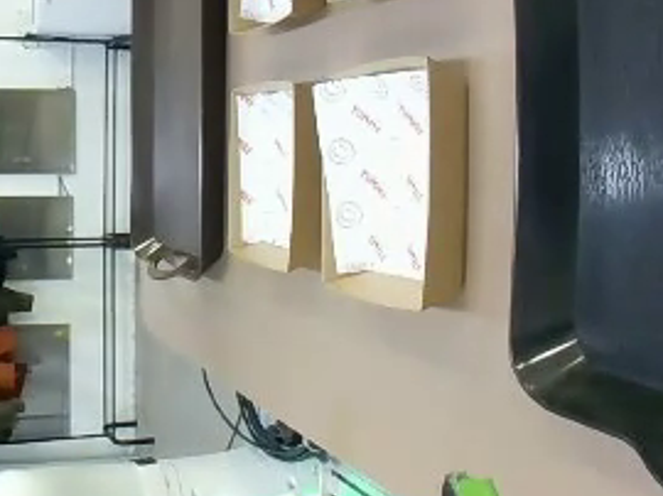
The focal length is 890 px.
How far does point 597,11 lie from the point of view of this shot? 402 millimetres
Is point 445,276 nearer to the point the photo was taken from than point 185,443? yes
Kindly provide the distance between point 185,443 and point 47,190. 1398 millimetres
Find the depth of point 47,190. 4103 millimetres
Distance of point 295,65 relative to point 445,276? 273 millimetres
